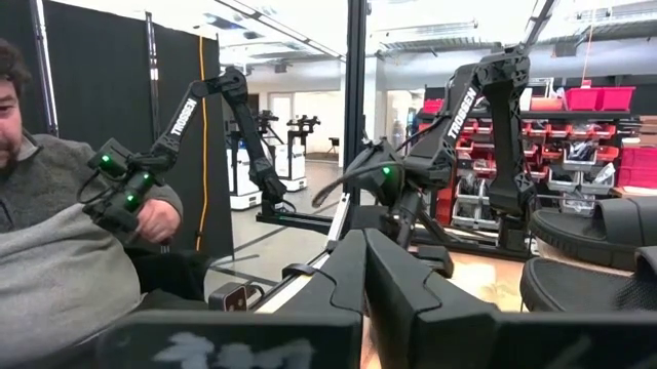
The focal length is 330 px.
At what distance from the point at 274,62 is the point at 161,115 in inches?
139.83

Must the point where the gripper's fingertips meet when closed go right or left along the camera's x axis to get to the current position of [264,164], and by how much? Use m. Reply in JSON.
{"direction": "left", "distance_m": 0.181}

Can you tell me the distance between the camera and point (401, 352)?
2.63 inches

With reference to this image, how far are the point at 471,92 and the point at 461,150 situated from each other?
6.825ft

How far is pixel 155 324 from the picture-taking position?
34 millimetres

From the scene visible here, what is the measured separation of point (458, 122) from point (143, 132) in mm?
2026

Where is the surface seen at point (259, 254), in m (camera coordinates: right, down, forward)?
(-0.621, 0.605, 2.927)

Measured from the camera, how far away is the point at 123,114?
1909mm

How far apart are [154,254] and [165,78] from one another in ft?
5.257

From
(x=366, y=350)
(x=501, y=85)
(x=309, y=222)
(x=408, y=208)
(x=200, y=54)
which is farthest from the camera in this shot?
(x=200, y=54)

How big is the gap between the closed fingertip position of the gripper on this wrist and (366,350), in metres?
0.350

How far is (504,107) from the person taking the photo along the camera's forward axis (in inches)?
24.00

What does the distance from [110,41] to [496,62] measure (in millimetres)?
2031

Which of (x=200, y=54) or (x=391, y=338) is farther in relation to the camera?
(x=200, y=54)

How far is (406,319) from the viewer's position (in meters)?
0.064

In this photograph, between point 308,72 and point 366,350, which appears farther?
point 308,72

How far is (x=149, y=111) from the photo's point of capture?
2.047 m

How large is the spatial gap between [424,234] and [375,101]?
4.740 m

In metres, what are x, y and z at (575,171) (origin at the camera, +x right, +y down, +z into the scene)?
(1.473, -0.088, 1.968)

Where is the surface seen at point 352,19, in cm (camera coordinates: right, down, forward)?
(5.1, -37.0, 73.3)

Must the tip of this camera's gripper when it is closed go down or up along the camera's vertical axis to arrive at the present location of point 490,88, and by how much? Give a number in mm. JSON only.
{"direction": "up", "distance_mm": 201}

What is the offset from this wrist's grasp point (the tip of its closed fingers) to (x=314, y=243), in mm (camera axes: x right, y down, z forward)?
(-156, 539, 3130)

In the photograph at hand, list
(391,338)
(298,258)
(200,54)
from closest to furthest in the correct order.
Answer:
(391,338)
(200,54)
(298,258)

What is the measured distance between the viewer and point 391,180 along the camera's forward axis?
47.8 cm

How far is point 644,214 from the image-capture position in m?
0.270

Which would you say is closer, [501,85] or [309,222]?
[501,85]

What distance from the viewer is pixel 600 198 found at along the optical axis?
6.315 feet
